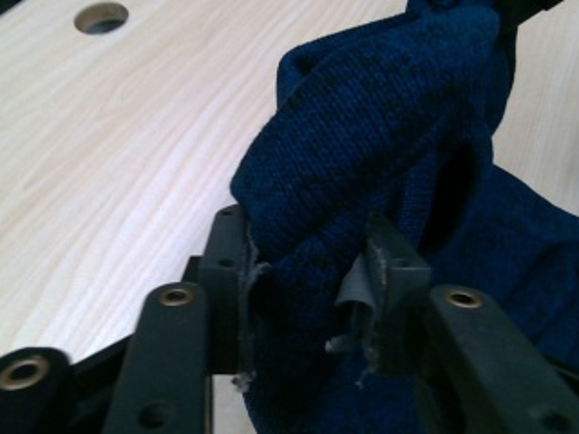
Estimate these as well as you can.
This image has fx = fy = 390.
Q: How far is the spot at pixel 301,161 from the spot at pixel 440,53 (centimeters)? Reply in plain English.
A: Close to 4.5 centimeters.
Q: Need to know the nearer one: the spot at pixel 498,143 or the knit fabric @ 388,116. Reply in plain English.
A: That would be the knit fabric @ 388,116.
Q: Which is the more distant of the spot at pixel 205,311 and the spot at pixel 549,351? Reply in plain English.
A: It would be the spot at pixel 549,351.
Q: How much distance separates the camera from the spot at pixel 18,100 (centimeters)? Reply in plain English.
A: 29.5 centimeters or so.
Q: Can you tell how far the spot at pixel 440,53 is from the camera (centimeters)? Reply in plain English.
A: Depth: 9.9 centimeters.
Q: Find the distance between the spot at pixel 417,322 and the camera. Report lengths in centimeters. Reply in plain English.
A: It's about 7.8 centimeters away.
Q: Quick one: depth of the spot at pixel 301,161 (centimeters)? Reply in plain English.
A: About 9.0 centimeters from the camera.
